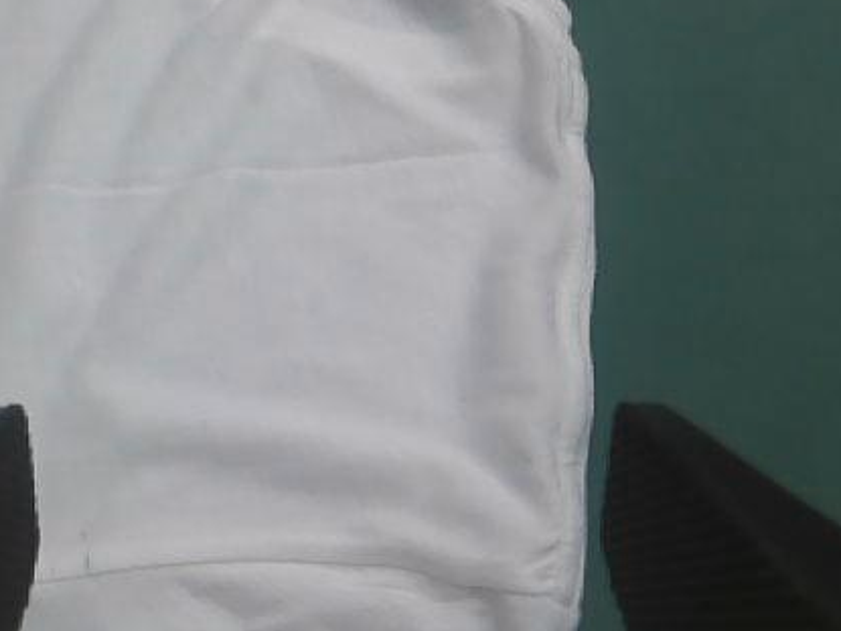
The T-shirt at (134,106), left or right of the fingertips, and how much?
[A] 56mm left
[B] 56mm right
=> [A] 56mm left
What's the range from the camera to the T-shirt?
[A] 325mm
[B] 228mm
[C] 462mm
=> [A] 325mm
